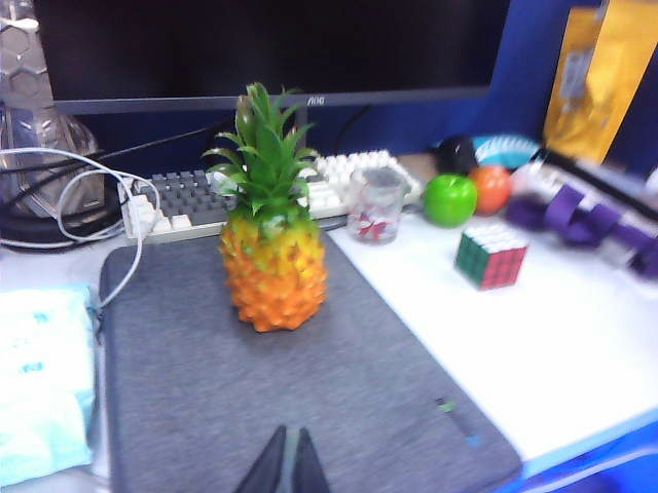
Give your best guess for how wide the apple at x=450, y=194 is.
~7.4 cm
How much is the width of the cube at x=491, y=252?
~7.5 cm
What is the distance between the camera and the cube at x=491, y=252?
~54.6 cm
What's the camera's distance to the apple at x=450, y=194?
~68.1 cm
